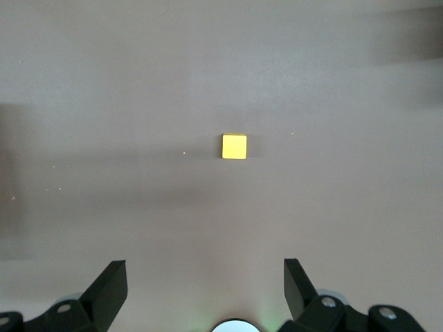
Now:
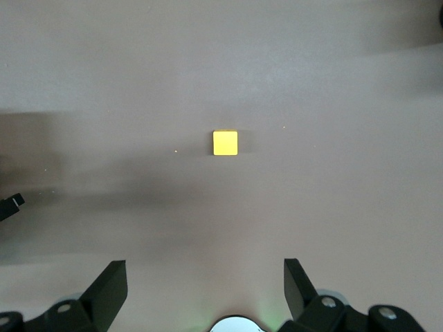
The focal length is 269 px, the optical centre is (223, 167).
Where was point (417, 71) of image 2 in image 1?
[425, 83]
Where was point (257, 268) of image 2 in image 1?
[259, 271]
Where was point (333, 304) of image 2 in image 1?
on the gripper
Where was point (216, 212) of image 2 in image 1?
[221, 215]
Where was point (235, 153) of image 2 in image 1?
[244, 157]
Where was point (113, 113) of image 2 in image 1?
[124, 112]
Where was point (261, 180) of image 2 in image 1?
[268, 184]
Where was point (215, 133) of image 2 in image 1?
[225, 136]
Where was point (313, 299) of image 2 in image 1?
on the gripper
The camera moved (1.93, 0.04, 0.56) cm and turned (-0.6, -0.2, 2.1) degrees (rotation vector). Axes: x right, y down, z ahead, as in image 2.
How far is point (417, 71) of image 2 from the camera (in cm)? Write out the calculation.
In image 1: (425, 83)
Lens distortion: small
With the camera's turn undone = (425, 83) rotated by (0.6, 0.2, -2.1) degrees = (424, 72)
Shift in x = 424 − 417 = 7 px, too small to triangulate
Depth by eye ≈ 56.0 cm
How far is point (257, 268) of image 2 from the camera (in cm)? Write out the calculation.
In image 1: (259, 271)
Lens distortion: small
With the camera's turn undone = (259, 271) rotated by (0.6, 0.2, -2.1) degrees = (264, 266)
Shift in x = 264 − 257 = 7 px, too small to triangulate
Depth by eye ≈ 67.7 cm
